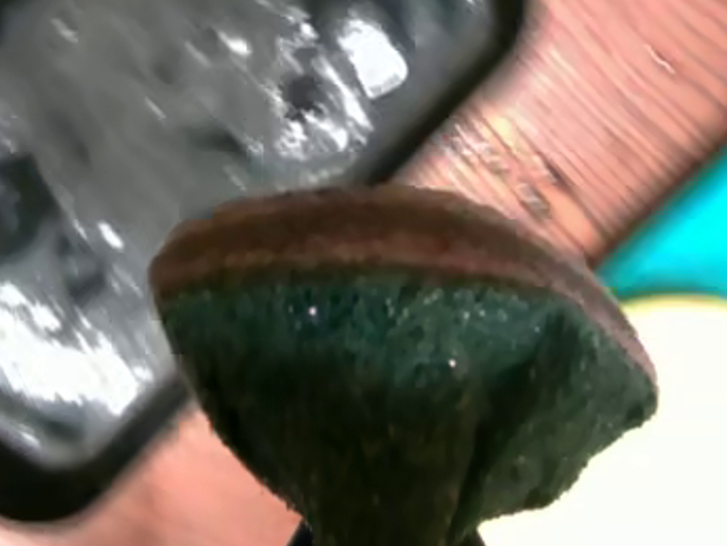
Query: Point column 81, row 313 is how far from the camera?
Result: 269 mm
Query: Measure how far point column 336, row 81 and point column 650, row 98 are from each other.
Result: 129 mm
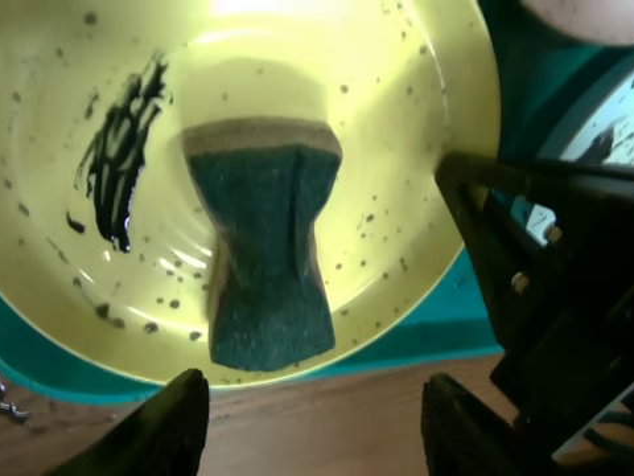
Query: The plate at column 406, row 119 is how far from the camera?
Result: 170 mm
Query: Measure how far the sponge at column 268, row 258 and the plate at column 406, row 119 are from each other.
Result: 78 mm
